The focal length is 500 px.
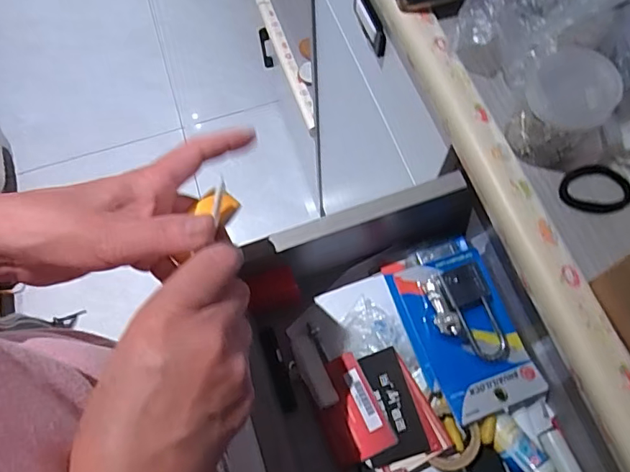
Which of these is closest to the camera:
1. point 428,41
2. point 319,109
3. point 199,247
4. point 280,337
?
point 199,247

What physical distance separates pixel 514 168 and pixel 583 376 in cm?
14.7

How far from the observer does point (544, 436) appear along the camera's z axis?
0.430m

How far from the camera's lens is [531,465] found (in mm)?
401

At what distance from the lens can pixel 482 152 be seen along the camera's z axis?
0.366 meters

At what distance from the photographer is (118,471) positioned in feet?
0.679

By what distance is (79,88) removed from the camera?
177.9 centimetres

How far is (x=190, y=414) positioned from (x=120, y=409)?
30mm

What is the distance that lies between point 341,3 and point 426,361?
580mm

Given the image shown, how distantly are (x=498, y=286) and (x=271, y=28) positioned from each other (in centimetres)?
95.5

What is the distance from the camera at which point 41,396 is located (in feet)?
0.805

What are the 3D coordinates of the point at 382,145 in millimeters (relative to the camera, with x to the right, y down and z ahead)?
(146, -194, 1076)

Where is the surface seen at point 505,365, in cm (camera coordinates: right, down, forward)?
(16.3, 11.1, 42.9)

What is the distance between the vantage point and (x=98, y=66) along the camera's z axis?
1.793 m

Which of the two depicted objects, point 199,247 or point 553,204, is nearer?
point 199,247

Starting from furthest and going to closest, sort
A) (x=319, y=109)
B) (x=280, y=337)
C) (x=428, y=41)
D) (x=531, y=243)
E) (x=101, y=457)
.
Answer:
(x=319, y=109) > (x=280, y=337) > (x=428, y=41) > (x=531, y=243) > (x=101, y=457)

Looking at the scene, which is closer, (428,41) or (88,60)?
(428,41)

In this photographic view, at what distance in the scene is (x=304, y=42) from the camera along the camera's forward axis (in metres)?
1.198

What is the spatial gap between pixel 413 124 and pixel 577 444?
2.371ft

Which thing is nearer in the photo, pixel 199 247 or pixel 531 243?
pixel 199 247

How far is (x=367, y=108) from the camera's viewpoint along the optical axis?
1.010m

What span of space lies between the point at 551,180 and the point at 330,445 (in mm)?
284

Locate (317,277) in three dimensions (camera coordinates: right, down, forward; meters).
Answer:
(0.002, 0.041, 0.496)
